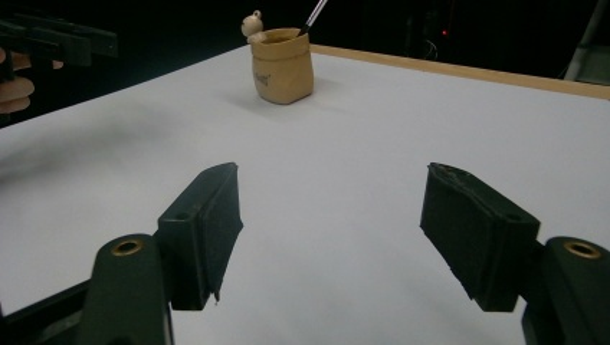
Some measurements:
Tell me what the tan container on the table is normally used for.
holding pens or small items
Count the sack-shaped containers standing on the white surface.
There is one sack-shaped container.
What is the distance between the camera and the surface at (282, 132)? In cm, please.
about 34.1 cm
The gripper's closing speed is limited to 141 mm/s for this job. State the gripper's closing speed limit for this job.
141 mm/s
What's the range from the camera to the surface at (223, 135)? In cm, please.
about 35.3 cm
i need the depth for the pot at (282, 65)
In cm, please.
about 37.2 cm
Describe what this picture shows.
A tan sack-shaped holder with a small figure on its rim and a slim stick-like item in it stands on a white table, with dark gripper jaws in the foreground.
Compute the depth of the surface at (184, 150) in camera coordinates. In cm, please.
about 33.8 cm
